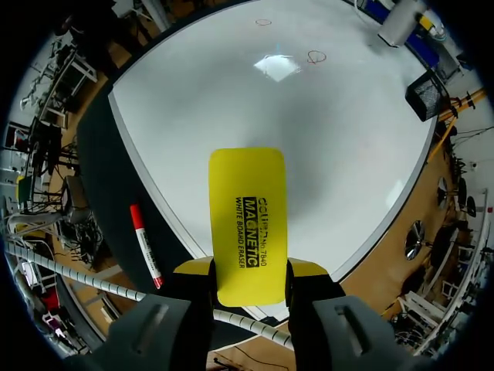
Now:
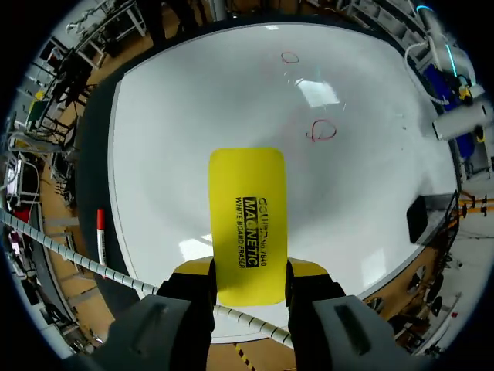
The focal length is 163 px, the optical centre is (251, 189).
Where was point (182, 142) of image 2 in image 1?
[212, 93]
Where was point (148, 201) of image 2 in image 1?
[195, 155]
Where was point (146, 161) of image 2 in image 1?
[178, 124]
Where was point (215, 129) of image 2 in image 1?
[238, 74]
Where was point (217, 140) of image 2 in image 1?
[244, 80]
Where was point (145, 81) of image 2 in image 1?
[142, 76]
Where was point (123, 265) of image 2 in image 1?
[183, 255]
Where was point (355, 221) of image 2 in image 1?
[375, 108]
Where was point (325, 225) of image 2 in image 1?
[358, 114]
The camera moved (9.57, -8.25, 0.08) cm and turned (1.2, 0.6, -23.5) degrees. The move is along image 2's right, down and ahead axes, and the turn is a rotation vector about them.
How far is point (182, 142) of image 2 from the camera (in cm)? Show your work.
Same point in image 1: (212, 93)
Lens distortion: too large to triangulate
Estimated depth ~ 20.5 cm
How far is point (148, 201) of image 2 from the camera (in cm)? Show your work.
Same point in image 1: (195, 155)
Lens distortion: too large to triangulate
Estimated depth ~ 20.0 cm
